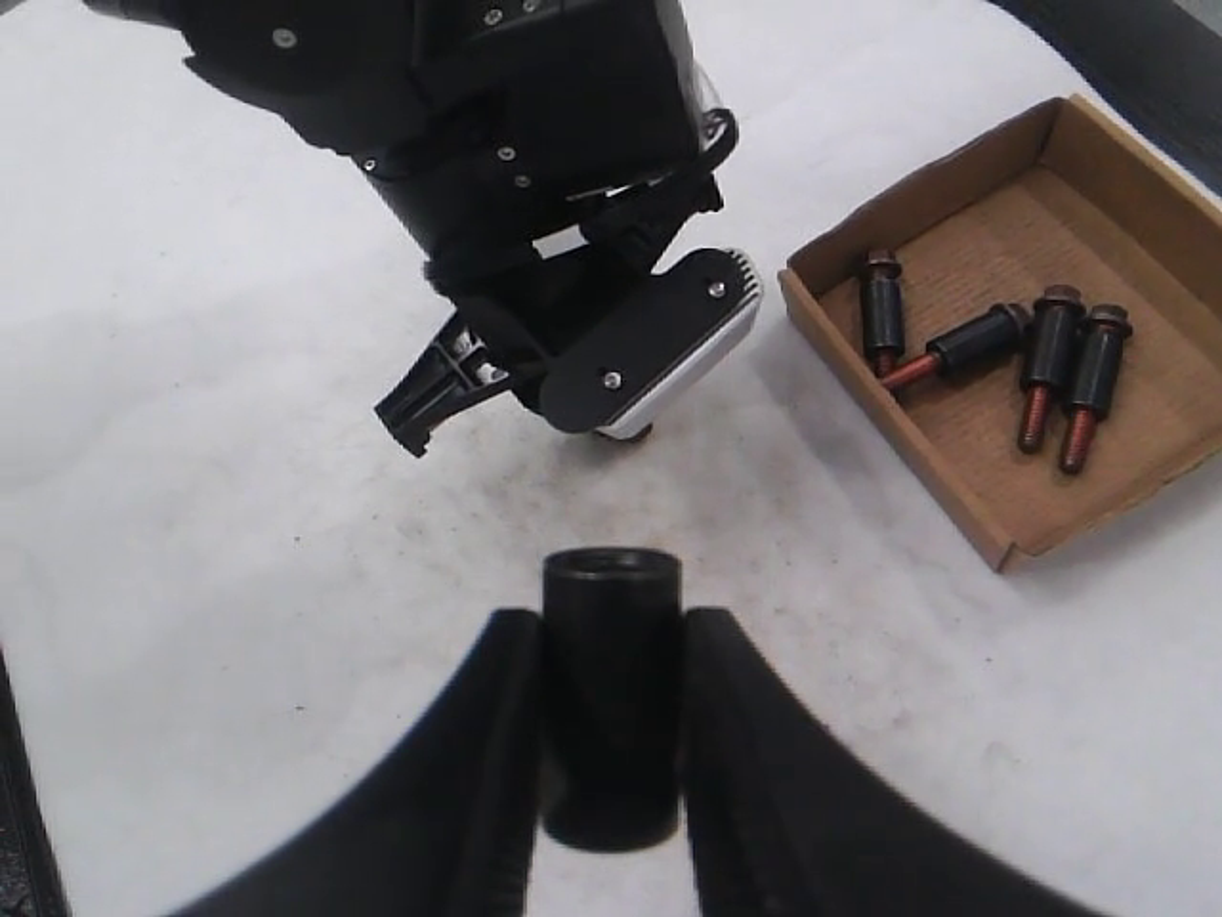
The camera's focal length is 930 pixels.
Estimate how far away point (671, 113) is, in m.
0.246
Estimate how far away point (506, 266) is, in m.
0.296
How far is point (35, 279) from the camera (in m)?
0.558
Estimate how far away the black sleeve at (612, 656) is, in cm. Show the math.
Real size ≈ 3.5 cm
Opposite edges: (612, 547), (612, 853)
Size in the image = 853 - 547 = 306 px
Depth = focal length × real size / size in the image = 930 × 3.5 / 306 = 10.6 cm
